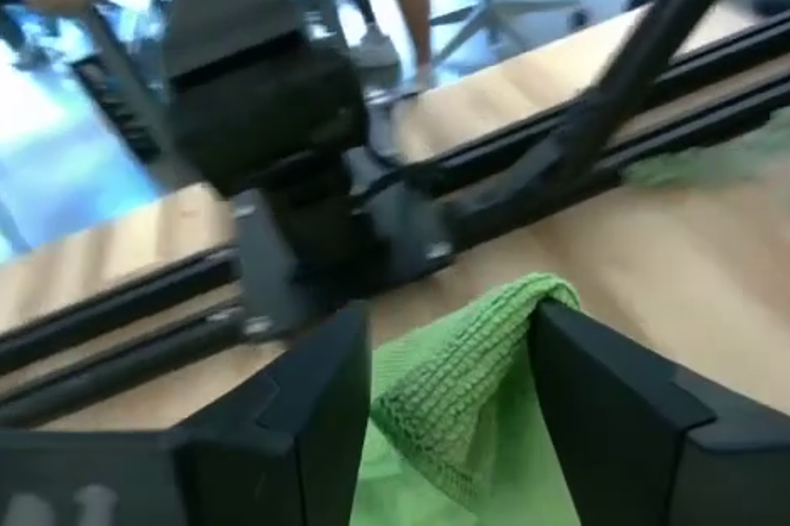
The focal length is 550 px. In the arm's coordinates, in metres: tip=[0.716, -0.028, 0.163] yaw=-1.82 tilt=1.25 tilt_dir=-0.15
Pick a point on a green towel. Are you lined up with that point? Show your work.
Green towel: at (460, 467)
Going straight down, the gripper lands at: (446, 323)
Offset right in the image: about -0.003 m
Offset up in the image: about -0.021 m
Image right, in the arm's axes = (cos(yaw), sin(yaw)) = (cos(-1.82), sin(-1.82)) = (-0.247, -0.969)
Image up, in the arm's axes = (-sin(yaw), cos(yaw)) = (0.969, -0.247)
Move = offset right * image right + offset up * image up = -0.003 * (-0.247, -0.969) + (-0.021) * (0.969, -0.247) = (-0.020, 0.008) m
Goal = tip + move = (0.716, -0.028) + (-0.020, 0.008) = (0.696, -0.020) m
Distance to move = sqrt((-0.020)^2 + 0.008^2) = 0.022 m
Lined up (within 0.02 m)? 0.022 >= 0.02, so no
